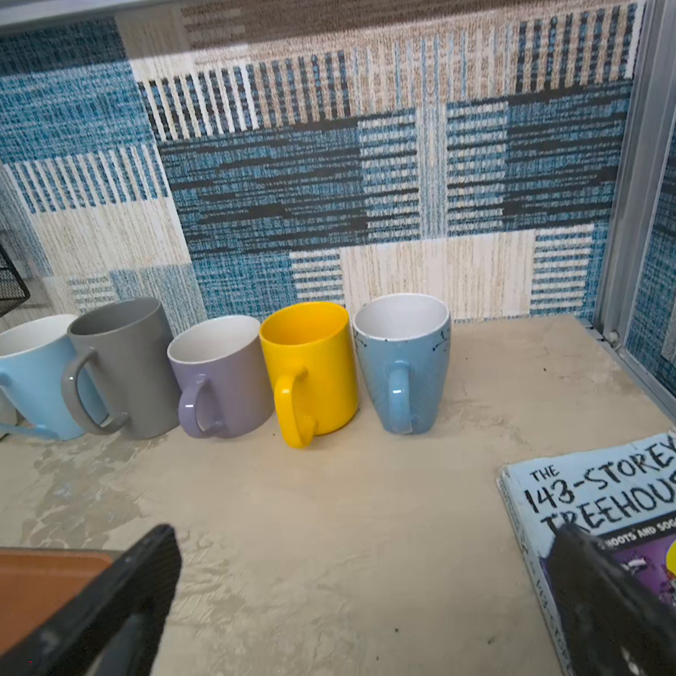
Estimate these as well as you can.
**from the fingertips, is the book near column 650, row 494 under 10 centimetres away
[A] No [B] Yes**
[A] No

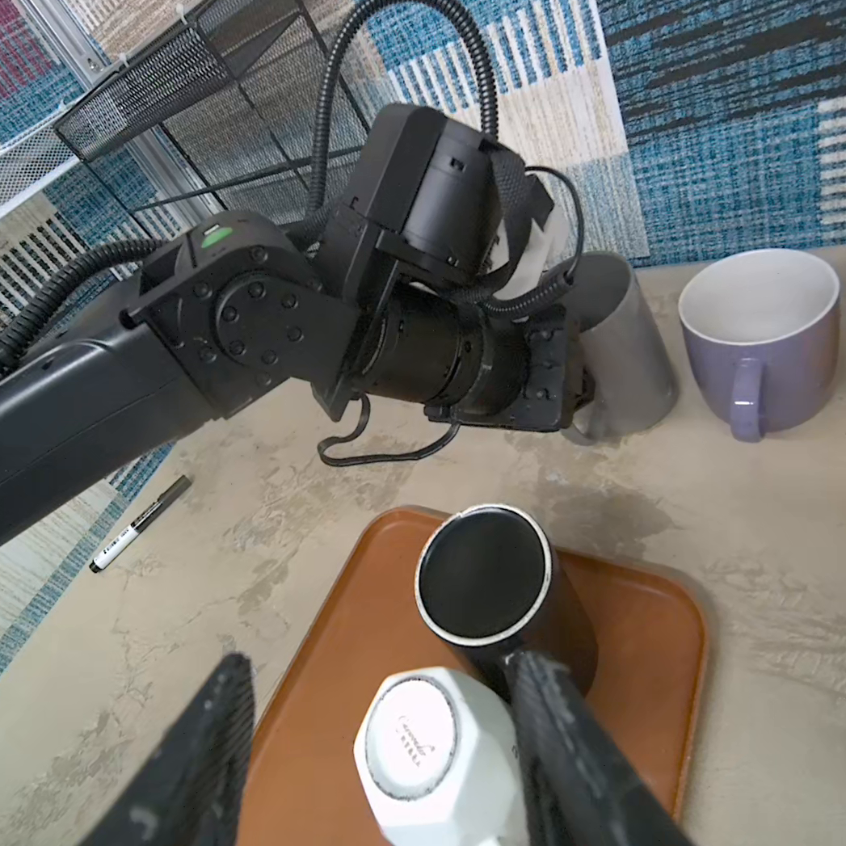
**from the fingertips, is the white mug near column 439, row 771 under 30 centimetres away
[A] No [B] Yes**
[B] Yes

